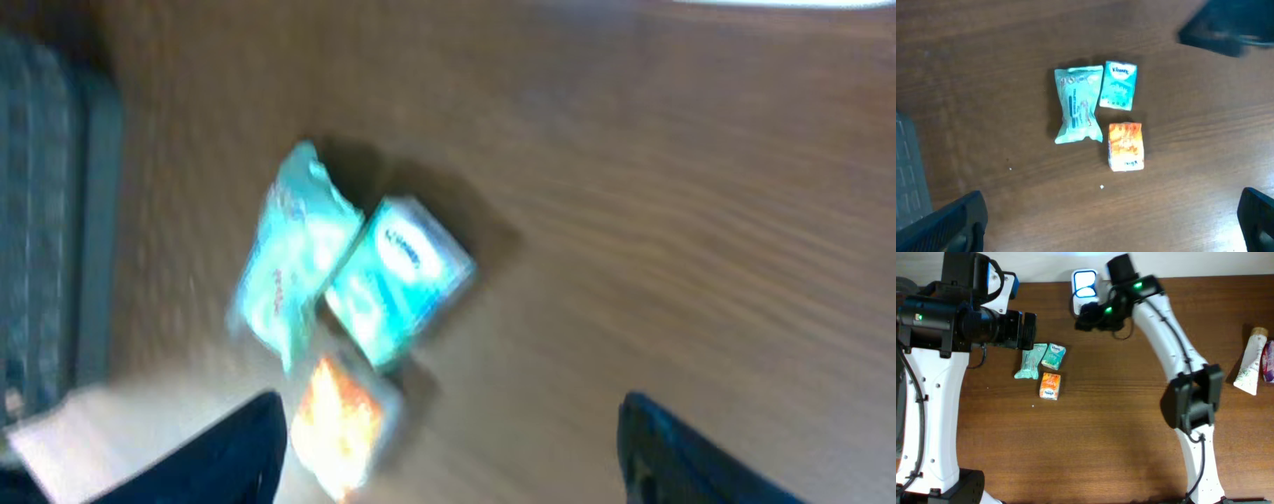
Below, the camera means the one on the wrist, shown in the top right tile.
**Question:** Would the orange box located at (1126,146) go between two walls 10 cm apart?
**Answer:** yes

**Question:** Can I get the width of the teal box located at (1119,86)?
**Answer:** 5.3 cm

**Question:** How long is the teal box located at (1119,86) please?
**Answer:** 7.6 cm

